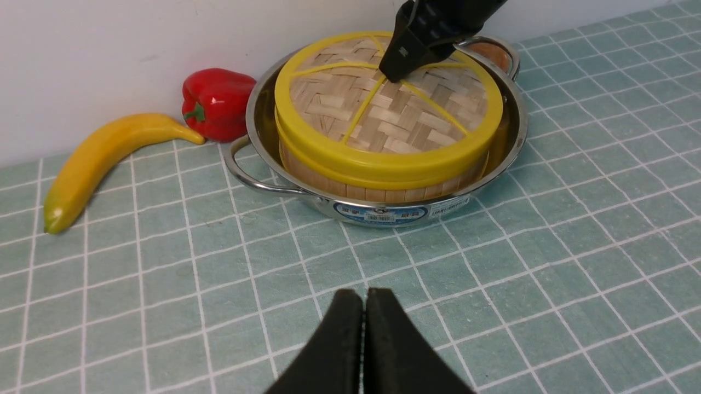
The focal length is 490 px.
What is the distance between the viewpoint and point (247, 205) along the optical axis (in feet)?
1.63

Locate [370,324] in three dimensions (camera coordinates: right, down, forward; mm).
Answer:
(3, 24, 98)

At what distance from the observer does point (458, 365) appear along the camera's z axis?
0.39 metres

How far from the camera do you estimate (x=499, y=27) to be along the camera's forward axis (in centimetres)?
67.4

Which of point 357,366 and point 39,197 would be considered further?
point 39,197

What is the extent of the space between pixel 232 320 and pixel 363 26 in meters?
0.37

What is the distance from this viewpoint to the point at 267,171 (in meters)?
0.53

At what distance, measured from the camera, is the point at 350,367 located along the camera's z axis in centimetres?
8.2

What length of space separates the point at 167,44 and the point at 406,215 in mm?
312

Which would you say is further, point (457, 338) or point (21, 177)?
point (21, 177)

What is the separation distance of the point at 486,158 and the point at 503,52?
0.18m

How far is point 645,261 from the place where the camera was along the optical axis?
17.68 inches

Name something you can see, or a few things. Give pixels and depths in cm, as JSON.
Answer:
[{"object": "pot", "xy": [384, 210], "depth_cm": 41.4}]

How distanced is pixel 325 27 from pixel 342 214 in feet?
0.82

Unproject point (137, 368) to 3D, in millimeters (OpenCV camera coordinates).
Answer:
(-167, 128, 386)

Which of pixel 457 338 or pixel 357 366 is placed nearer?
pixel 357 366

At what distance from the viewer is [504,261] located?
0.45m

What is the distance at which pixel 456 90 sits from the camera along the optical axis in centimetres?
45.9
